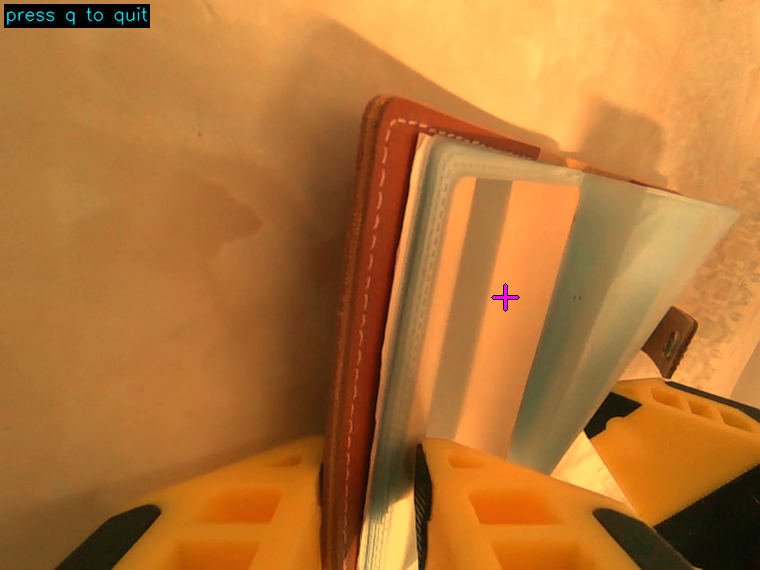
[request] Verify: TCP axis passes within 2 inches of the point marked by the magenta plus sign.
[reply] yes
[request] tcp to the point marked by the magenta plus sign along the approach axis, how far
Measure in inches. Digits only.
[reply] 0.9
